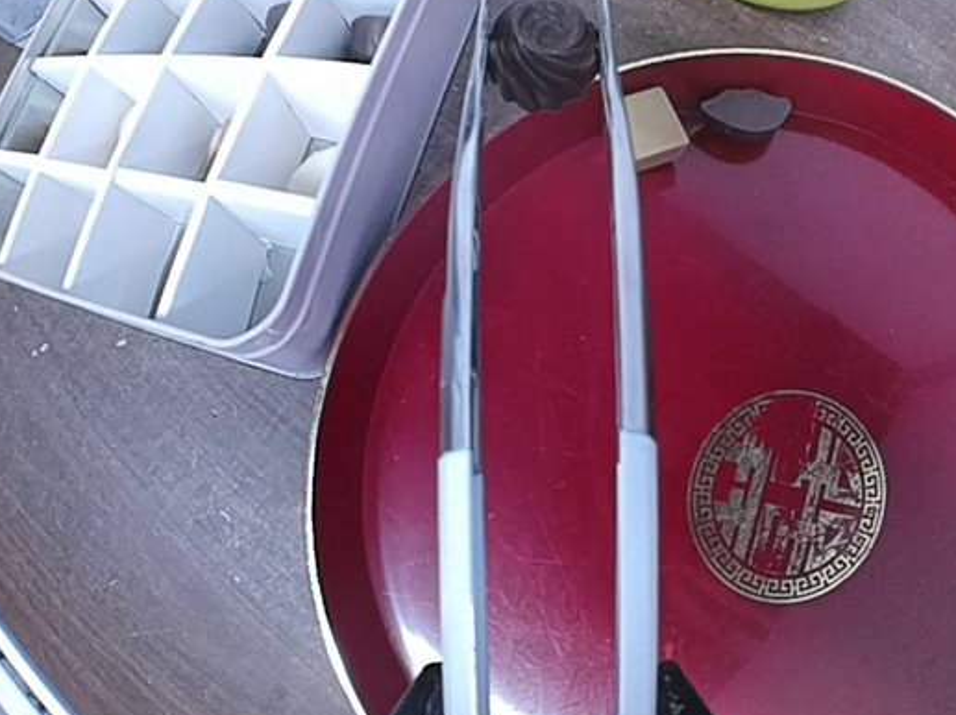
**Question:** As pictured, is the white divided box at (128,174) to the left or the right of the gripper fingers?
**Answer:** Left.

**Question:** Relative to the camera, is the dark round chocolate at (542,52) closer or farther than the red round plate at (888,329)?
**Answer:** Closer.

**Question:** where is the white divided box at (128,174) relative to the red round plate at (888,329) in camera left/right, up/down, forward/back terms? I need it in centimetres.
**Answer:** Left: 25.8 cm, up: 5.1 cm and back: 2.4 cm.

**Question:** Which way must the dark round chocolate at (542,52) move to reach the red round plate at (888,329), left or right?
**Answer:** Right.

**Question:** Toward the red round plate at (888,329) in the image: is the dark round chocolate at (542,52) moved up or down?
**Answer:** Down.

